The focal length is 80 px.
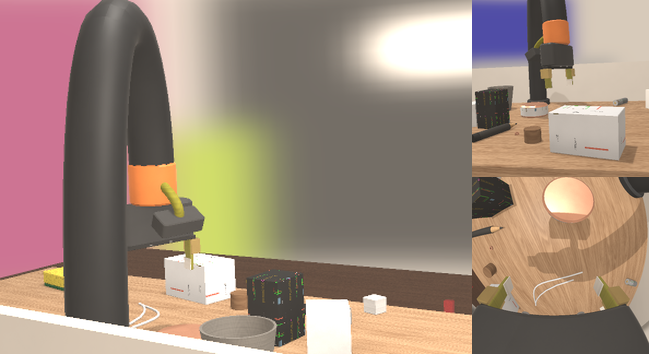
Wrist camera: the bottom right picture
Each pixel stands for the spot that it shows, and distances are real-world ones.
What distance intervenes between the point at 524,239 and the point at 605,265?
205mm

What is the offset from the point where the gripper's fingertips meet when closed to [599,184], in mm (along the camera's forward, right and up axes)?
(7, 98, 190)

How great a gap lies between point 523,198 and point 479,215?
0.299ft

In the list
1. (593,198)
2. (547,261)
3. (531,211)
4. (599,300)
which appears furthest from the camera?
(599,300)

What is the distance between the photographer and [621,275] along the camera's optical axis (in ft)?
0.72

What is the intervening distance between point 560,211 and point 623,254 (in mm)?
194

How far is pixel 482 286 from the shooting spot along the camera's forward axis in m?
1.47

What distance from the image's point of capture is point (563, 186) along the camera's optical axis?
89mm

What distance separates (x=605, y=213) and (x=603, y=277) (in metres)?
0.16

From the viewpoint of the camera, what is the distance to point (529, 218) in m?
0.14

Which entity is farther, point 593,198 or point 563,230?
point 563,230

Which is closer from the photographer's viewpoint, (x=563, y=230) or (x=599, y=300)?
(x=563, y=230)

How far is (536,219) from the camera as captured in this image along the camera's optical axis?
5.57 inches

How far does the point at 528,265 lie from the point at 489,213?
0.15 m

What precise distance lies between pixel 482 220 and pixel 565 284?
27.8 cm

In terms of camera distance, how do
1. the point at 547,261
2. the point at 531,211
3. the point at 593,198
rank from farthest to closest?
the point at 547,261 → the point at 531,211 → the point at 593,198

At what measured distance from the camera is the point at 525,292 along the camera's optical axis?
9.20 inches

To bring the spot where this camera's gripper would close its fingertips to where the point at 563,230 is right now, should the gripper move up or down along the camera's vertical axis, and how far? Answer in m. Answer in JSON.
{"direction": "up", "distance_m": 0.090}

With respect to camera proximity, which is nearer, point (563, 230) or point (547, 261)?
point (563, 230)

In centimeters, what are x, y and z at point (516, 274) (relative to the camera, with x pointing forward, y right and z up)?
(20.0, -11.5, -2.4)

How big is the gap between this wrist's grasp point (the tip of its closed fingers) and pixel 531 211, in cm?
13.8

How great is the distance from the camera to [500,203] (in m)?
0.09

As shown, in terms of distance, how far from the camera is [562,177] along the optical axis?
0.08m

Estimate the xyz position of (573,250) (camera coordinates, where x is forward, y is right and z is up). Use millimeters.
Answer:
(177, 27, 31)

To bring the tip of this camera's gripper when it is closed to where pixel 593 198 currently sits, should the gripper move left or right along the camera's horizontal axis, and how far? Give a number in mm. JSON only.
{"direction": "right", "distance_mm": 64}

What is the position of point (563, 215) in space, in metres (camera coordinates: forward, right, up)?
(0.112, 0.006, 0.076)

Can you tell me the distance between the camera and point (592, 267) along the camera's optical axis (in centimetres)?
19.9
